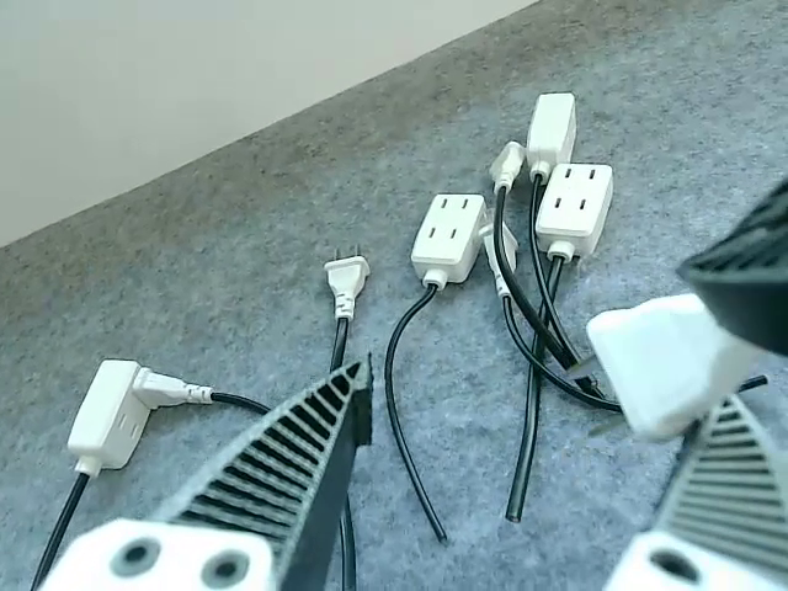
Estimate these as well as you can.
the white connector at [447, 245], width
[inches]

roughly 1.3in

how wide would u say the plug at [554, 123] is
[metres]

roughly 0.026m

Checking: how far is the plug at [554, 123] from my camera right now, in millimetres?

roughly 303mm

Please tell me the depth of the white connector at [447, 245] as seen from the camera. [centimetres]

roughly 27.9cm

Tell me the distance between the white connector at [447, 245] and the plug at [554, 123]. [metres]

roughly 0.094m

